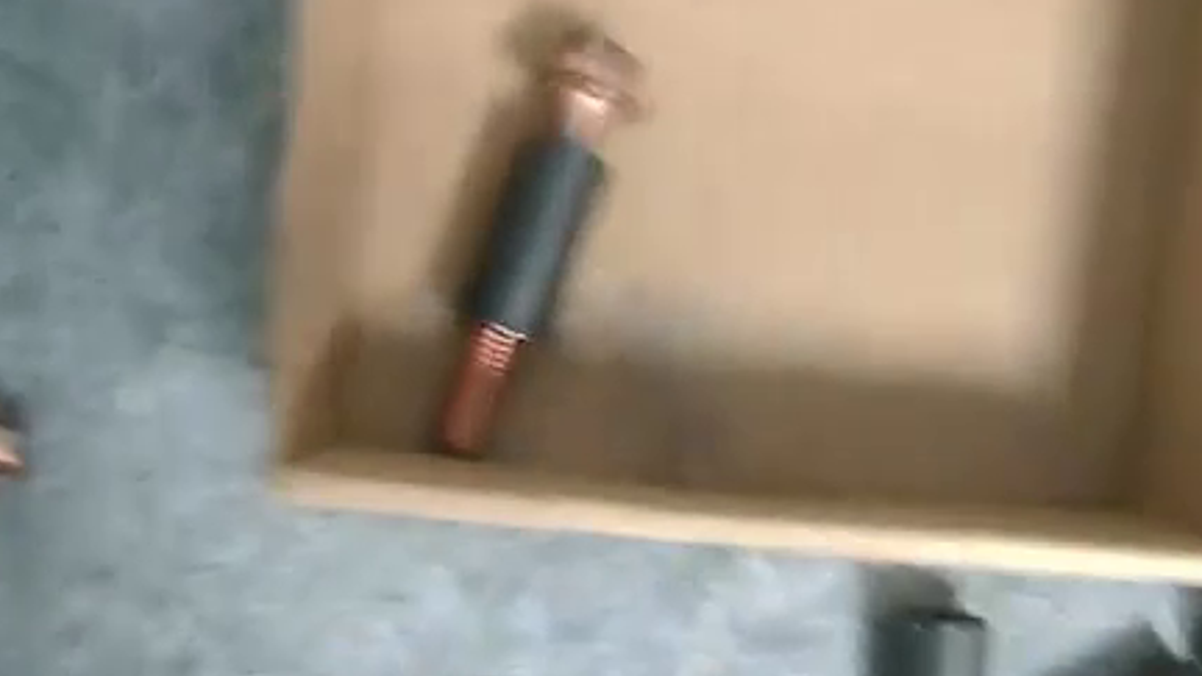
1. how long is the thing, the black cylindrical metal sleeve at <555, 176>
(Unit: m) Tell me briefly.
close to 0.033 meters
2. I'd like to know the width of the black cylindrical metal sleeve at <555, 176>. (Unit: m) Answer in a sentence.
I'd put it at 0.014 meters.
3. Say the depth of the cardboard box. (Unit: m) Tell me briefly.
About 0.229 meters.
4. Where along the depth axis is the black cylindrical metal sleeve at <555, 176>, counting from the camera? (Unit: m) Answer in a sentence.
It's about 0.212 meters away.
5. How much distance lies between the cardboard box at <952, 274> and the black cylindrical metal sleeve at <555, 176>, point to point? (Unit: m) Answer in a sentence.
The distance is about 0.076 meters.
